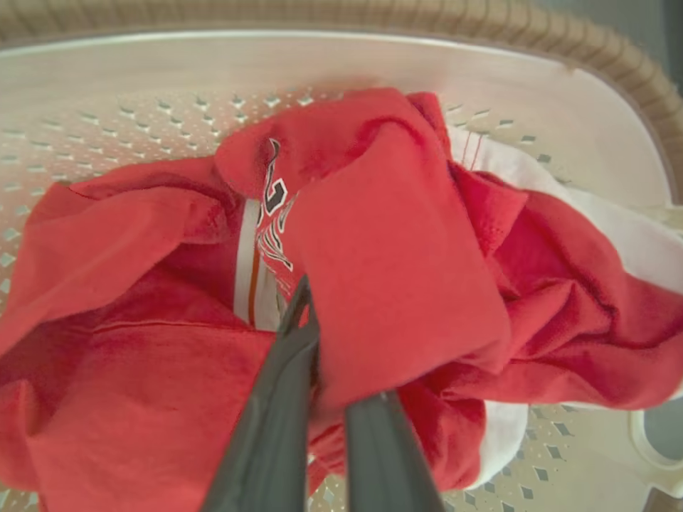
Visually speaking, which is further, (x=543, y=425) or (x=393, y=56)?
(x=543, y=425)

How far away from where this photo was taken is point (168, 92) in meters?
0.127

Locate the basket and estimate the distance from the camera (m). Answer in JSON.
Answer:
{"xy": [78, 72], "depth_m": 0.104}

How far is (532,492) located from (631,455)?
0.165 feet

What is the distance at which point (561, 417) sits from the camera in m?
0.172

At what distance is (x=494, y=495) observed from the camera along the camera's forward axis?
0.178 meters

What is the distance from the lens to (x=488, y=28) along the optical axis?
0.114m

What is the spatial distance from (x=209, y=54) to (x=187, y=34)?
1.1 centimetres

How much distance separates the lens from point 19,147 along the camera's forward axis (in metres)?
0.131

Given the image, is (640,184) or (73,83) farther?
(640,184)

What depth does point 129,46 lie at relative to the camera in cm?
10.0

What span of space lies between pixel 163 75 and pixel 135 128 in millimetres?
40

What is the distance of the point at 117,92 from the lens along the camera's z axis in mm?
119

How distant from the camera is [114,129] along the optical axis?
0.143 meters

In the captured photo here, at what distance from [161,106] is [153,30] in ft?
0.140

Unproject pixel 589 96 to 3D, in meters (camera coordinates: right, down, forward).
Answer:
(0.092, -0.060, 0.133)

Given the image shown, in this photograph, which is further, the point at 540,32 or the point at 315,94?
the point at 315,94

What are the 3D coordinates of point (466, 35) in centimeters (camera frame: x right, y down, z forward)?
(4.1, -7.2, 11.7)

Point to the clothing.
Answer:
[392, 270]
